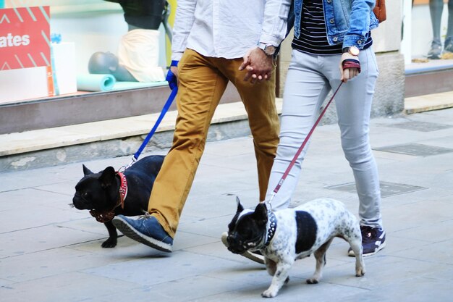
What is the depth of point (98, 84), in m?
19.016
